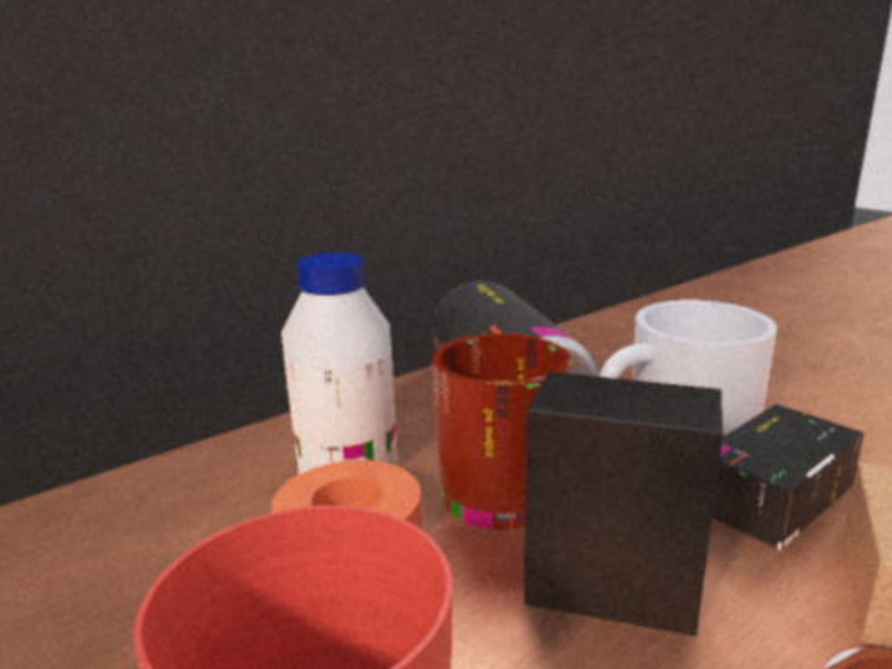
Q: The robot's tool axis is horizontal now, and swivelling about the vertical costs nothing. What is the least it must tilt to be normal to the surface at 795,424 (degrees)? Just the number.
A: 90
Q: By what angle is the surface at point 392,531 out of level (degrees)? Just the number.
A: 89
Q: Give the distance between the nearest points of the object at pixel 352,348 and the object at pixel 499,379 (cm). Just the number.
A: 2.8
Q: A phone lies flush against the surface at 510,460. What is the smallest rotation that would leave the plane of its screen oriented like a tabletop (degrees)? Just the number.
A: 88
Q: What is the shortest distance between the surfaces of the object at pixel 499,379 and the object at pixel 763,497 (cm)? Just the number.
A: 6.0
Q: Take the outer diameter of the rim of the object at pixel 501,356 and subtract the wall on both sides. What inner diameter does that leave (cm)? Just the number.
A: 5.7
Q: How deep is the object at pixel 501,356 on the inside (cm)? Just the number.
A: 6.7
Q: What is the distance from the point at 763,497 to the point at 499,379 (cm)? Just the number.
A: 13.6
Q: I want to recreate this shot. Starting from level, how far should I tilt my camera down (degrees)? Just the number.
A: 20
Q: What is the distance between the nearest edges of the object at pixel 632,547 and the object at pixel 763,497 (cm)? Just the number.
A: 4.1
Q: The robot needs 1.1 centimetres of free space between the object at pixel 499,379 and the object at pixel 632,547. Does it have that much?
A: Yes.
